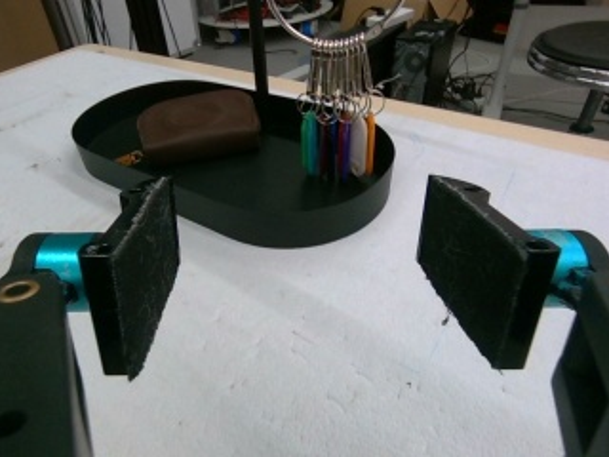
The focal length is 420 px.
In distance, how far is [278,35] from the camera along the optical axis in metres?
2.83

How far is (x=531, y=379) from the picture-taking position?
20.1 centimetres

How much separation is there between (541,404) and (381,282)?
94mm

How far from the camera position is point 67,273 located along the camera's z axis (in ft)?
0.26

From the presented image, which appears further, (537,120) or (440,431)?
(537,120)

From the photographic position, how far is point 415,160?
1.148 ft

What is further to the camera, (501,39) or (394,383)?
(501,39)

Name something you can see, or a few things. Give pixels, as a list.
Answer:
- key ring (335, 122)

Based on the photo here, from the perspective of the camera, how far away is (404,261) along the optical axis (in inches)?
10.26

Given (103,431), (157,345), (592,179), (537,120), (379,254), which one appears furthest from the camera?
(537,120)

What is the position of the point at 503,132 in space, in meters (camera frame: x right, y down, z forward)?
(0.182, -0.089, 0.398)

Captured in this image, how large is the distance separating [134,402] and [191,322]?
0.165 ft

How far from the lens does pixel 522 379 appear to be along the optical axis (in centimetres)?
20.1

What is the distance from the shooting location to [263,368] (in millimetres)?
204

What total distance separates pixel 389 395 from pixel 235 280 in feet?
0.35

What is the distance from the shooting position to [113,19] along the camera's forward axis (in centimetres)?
152.5

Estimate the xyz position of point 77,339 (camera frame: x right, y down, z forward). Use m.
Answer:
(-0.125, 0.061, 0.217)

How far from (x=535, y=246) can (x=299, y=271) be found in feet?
0.60
